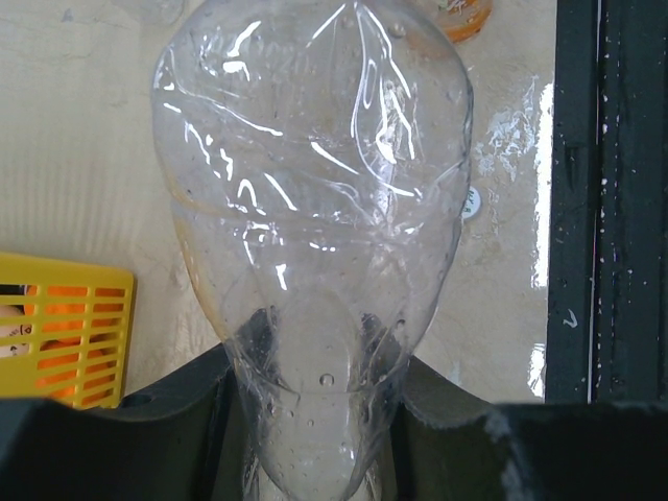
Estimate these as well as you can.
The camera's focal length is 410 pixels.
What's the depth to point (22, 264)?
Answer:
29.9cm
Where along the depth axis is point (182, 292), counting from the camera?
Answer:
41.4cm
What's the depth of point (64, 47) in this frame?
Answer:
47.2cm
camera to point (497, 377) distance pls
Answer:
33.0cm
